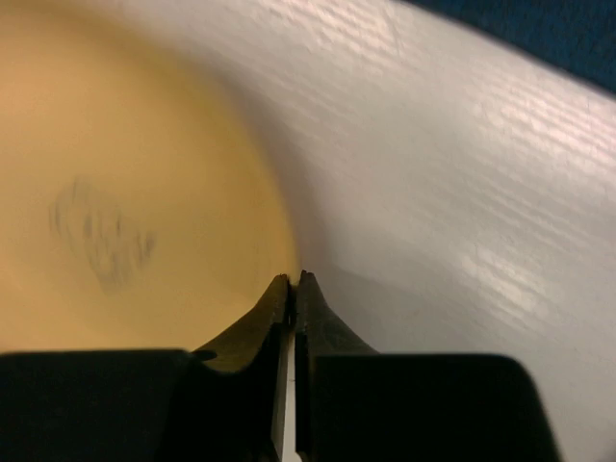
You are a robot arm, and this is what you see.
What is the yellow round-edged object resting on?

It is resting on a pale, shiny surface.

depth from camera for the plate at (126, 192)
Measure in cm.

15.9cm.

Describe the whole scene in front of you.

A yellow, round-edged object that looks like a plate lies on a pale, shiny surface, with a blurry dark mark on it. Your dark gripper fingers are at the bottom of the view, with their tips by its edge. A dark blue area shows in the top right corner.

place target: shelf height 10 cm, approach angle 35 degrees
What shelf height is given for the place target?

The shelf height given is 10 cm.

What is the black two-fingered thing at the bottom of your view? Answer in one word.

Gripper

